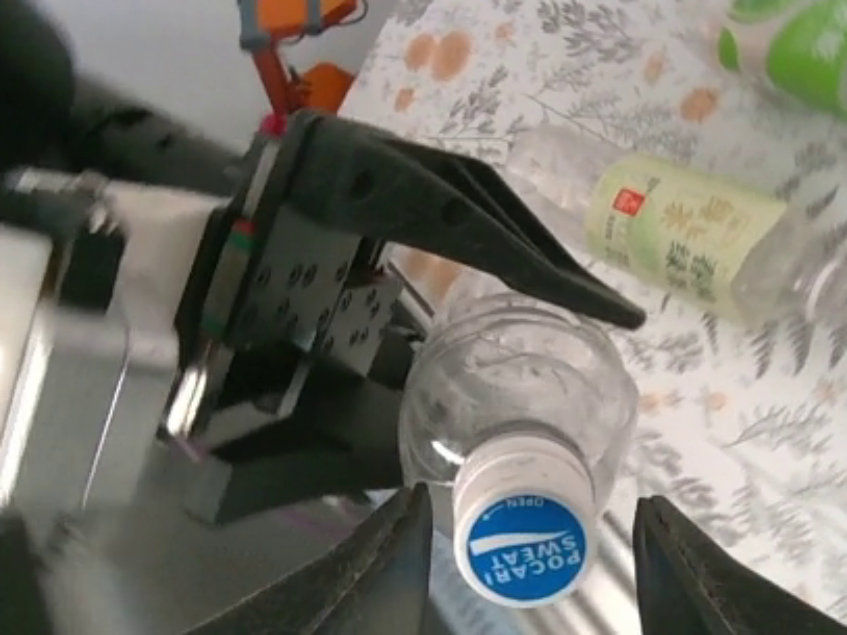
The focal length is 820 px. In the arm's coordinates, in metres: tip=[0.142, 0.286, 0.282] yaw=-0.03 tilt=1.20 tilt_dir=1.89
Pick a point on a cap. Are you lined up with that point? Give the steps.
Cap: pixel (523, 542)
Going straight down, the gripper lands at: (580, 512)
Offset right in the image ~ -0.011 m
Offset up in the image ~ -0.005 m
Image right, in the arm's axes = (cos(yaw), sin(yaw)) = (cos(-0.03), sin(-0.03)) = (1.000, -0.030)
Image up, in the arm's axes = (-sin(yaw), cos(yaw)) = (0.030, 1.000)
Move = offset right * image right + offset up * image up = -0.011 * (1.000, -0.030) + (-0.005) * (0.030, 1.000) = (-0.011, -0.005) m
Target = tip + move = (0.142, 0.286) + (-0.011, -0.005) = (0.131, 0.281) m
Distance to move = sqrt((-0.011)**2 + (-0.005)**2) = 0.012 m
Lined up (within 0.02 m)? 0.012 < 0.02, so yes
